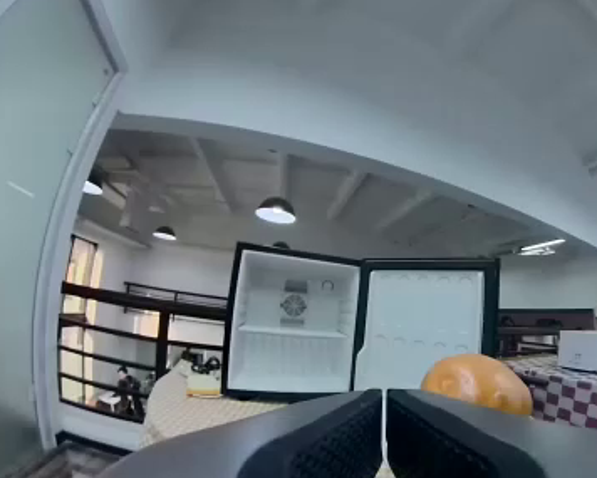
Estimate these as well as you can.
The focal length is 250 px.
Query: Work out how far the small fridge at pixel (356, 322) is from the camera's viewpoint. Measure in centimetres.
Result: 76.9 cm
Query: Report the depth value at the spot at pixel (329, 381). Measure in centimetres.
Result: 82.0 cm
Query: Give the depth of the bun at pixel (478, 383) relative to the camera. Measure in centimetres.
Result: 12.0 cm
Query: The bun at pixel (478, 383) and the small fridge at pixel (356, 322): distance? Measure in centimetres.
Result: 67.5 cm
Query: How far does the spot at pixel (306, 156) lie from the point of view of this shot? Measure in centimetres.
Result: 202.5 cm
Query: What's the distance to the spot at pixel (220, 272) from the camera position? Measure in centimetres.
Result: 532.1 cm
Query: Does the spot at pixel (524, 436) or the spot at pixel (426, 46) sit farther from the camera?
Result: The spot at pixel (426, 46)
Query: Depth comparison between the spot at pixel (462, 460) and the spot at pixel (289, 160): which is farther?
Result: The spot at pixel (289, 160)
